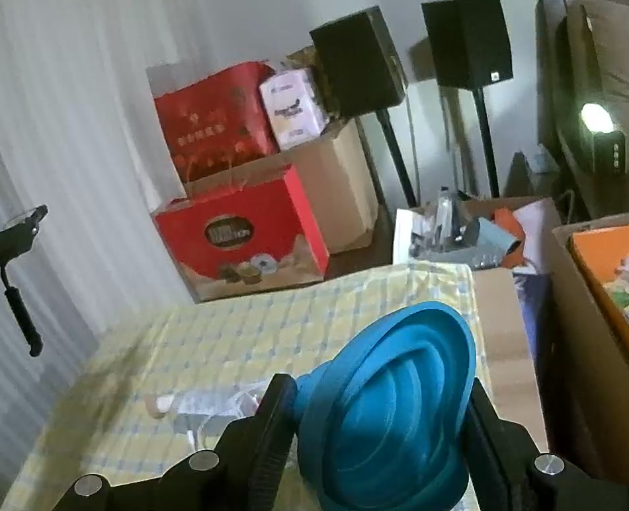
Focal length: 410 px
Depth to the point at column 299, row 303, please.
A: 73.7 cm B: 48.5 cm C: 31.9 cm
B

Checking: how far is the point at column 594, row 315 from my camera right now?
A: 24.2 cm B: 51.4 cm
A

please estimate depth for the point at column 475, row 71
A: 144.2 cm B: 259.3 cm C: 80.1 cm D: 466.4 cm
C

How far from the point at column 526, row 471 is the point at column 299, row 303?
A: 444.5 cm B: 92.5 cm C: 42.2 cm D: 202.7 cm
C

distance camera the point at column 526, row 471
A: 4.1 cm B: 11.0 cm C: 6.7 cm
C

